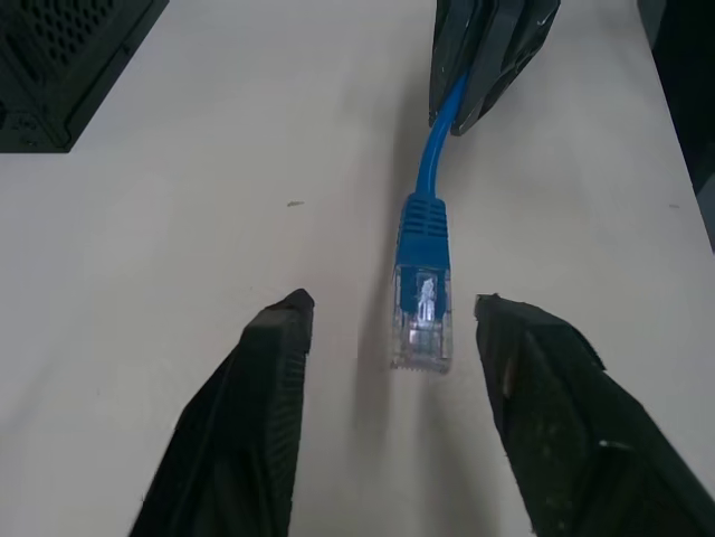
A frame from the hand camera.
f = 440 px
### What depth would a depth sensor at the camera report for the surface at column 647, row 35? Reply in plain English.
Looks like 264 millimetres.

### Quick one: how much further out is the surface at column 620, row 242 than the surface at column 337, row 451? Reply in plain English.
44 millimetres farther.

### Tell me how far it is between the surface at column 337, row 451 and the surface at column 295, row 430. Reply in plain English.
roughly 50 millimetres

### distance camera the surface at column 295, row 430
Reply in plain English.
The depth is 84 millimetres.

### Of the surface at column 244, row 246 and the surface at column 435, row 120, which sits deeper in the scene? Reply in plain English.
Looks like the surface at column 244, row 246.

